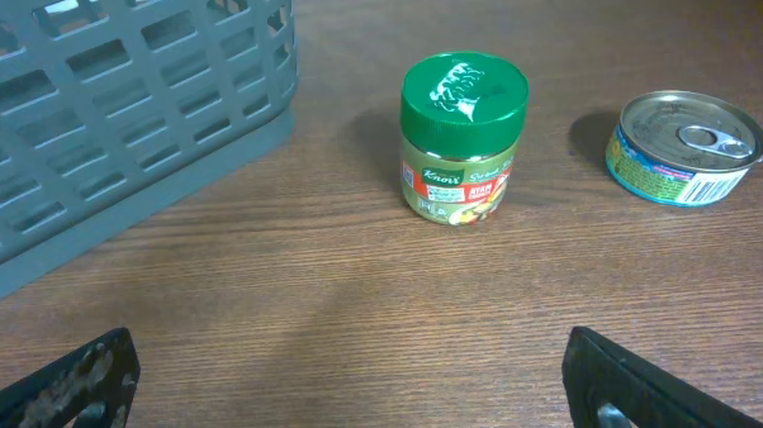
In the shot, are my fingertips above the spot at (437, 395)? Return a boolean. true
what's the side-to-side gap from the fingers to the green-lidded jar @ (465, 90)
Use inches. right by 2.3 inches
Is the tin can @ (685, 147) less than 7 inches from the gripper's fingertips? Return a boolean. false
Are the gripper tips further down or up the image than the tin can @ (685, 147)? down
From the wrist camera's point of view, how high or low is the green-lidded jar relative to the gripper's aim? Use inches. up by 1.3 inches
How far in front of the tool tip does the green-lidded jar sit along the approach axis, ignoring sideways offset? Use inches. 5.9 inches
